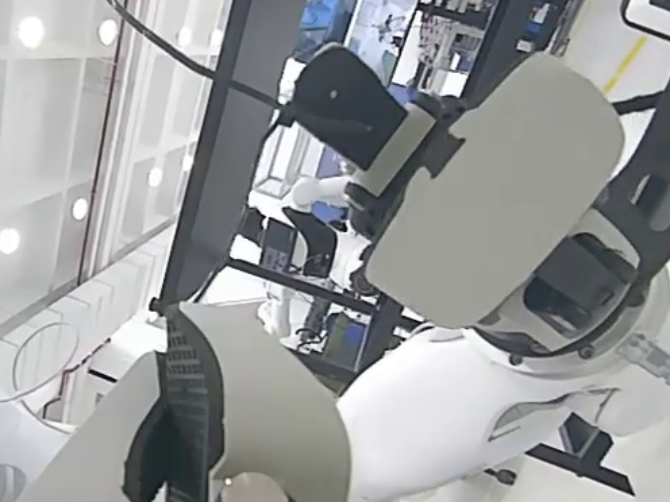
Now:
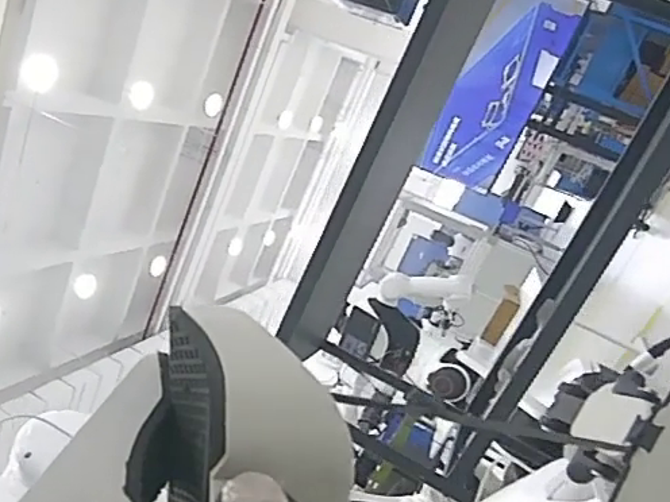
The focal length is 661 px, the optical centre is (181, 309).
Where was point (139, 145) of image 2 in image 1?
[38, 85]
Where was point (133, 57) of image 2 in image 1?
out of view
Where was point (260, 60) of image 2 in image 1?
out of view
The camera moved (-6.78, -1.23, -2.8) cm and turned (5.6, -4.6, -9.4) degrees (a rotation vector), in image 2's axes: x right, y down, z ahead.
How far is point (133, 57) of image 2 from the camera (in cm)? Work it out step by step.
Match in image 1: out of view, so can't triangulate
Depth by eye ≈ 404.7 cm
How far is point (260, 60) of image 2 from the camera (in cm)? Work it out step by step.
Match in image 1: out of view, so can't triangulate
Depth by eye ≈ 456.2 cm
